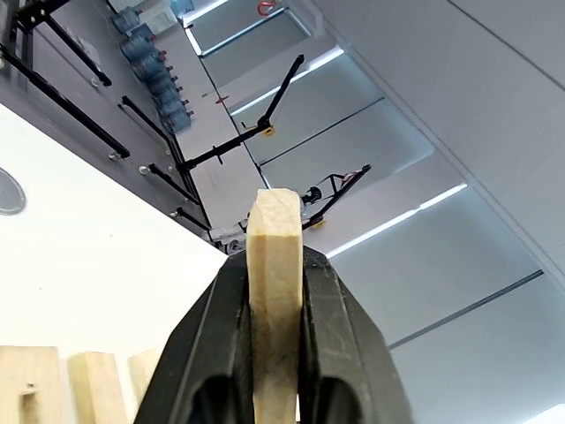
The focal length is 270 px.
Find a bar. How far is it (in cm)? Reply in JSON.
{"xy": [271, 230], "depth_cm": 6.3}
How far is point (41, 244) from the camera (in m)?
0.280
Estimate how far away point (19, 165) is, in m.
0.299
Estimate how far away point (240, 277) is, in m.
0.074
